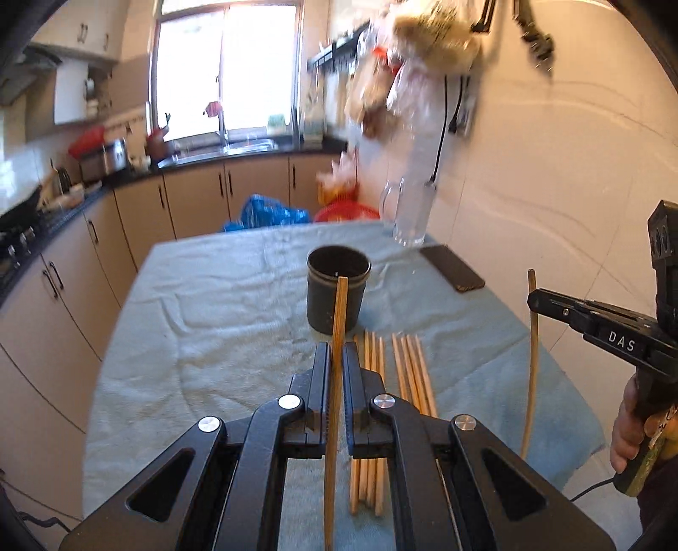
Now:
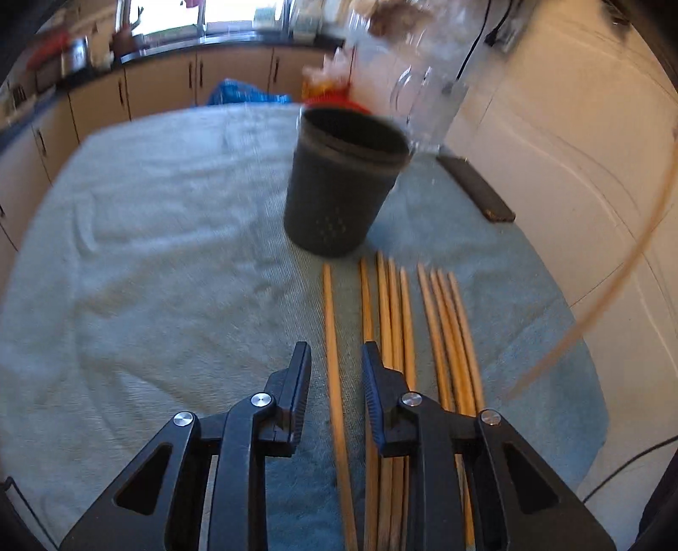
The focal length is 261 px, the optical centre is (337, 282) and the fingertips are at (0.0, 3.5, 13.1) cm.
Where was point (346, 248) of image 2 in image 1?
[345, 329]
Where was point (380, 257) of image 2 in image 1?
[366, 333]
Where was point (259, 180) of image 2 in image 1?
[291, 291]
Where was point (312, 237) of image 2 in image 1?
[322, 324]
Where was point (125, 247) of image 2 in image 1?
[210, 331]
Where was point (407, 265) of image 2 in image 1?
[384, 336]
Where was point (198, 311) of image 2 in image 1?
[260, 365]
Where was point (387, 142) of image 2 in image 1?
[358, 266]
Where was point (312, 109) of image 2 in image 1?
[315, 254]
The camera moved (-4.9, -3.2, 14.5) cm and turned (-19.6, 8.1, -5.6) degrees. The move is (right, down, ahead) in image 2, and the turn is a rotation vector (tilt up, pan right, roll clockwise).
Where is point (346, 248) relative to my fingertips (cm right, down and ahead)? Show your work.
Match in image 1: (345, 329)
Lens distortion: small
With the camera's turn undone = (345, 329) rotated by (19.6, -8.1, 5.6) degrees = (307, 238)
Disparity in x = 307 − 346 = -39 px
Pixels from centre = 307 − 337 = -30 px
Depth = (focal length × move right − pixels from centre × move ahead) / disparity = (261 × (-4.9) − (-30) × 14.5) / (-39) = (-1278.9 − (-435)) / (-39) = -843.9 / (-39) = 21.6 cm
Right of the camera = (x − centre x) × depth / focal length = (346 − 337) × 21.6 / 261 = 0.7 cm
Down from the camera = (y − centre y) × depth / focal length = (248 − 282) × 21.6 / 261 = -2.8 cm
Offset = (right, down, depth) − fingertips = (0.7, -2.8, 21.6) − (0.0, 3.5, 13.1) = (0.7, -6.3, 8.5) cm
Between the fingers? no
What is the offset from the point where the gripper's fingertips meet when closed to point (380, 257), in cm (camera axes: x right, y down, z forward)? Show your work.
Match in image 1: (366, 333)
Lens distortion: small
With the camera's turn undone = (366, 333) rotated by (19.6, -8.1, 5.6) degrees = (328, 243)
Disparity in x = 328 − 380 = -52 px
Pixels from centre = 328 − 337 = -9 px
Depth = (focal length × move right − pixels from centre × move ahead) / disparity = (261 × (-4.9) − (-9) × 14.5) / (-52) = (-1278.9 − (-130.5)) / (-52) = -1148.4 / (-52) = 22.1 cm
Right of the camera = (x − centre x) × depth / focal length = (380 − 337) × 22.1 / 261 = 3.6 cm
Down from the camera = (y − centre y) × depth / focal length = (257 − 282) × 22.1 / 261 = -2.1 cm
Offset = (right, down, depth) − fingertips = (3.6, -2.1, 22.1) − (0.0, 3.5, 13.1) = (3.6, -5.6, 9.0) cm
Between the fingers? no
